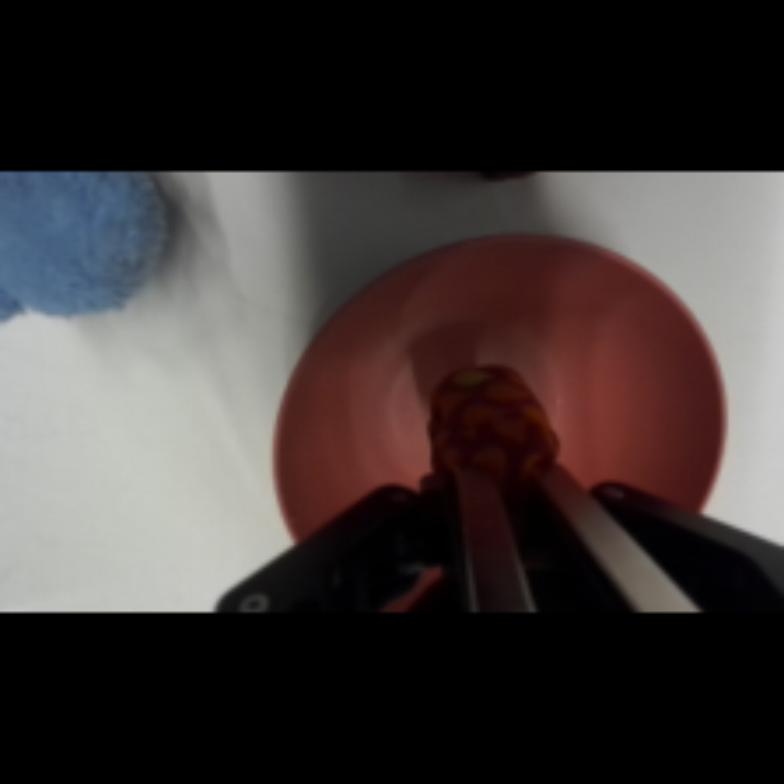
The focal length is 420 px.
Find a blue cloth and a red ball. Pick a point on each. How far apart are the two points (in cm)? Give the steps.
Blue cloth: pixel (78, 239), depth ≈ 13.0 cm
Red ball: pixel (491, 421), depth ≈ 12.1 cm
Gap in the image plane ≈ 13.6 cm
Depth gap = 13.0 − 12.1 = 0.9 cm
Total distance = √(gap in the image plane² + depth gap²) = √(13.6² + 0.9²) = 13.6 cm
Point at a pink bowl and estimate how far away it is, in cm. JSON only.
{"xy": [603, 351], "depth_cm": 18.7}
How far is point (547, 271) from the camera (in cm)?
15.7
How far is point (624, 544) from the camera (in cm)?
8.3
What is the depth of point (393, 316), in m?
0.185
